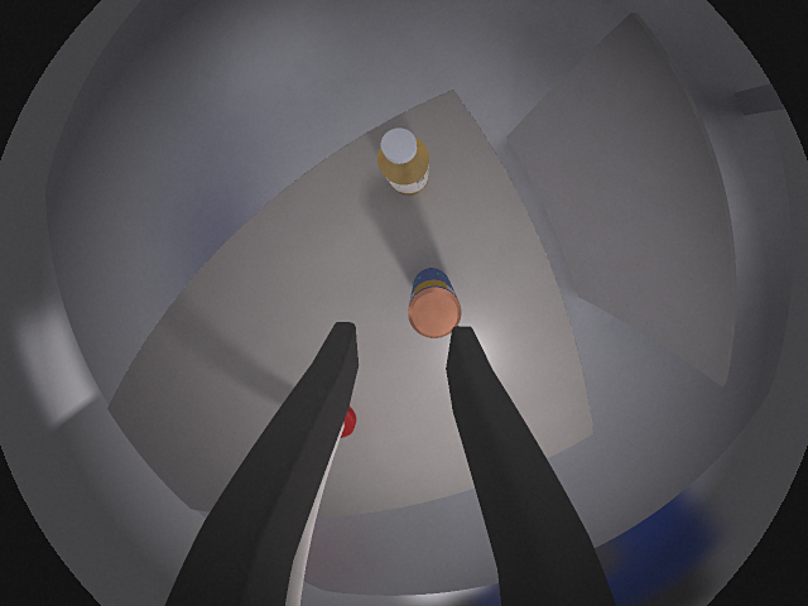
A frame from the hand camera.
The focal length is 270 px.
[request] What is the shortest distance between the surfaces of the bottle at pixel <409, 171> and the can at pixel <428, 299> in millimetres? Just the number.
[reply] 106
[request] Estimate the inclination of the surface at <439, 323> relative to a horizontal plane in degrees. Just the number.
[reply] 0
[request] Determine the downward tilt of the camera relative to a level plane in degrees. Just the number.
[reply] 73
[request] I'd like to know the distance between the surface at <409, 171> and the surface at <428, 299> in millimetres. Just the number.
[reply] 125
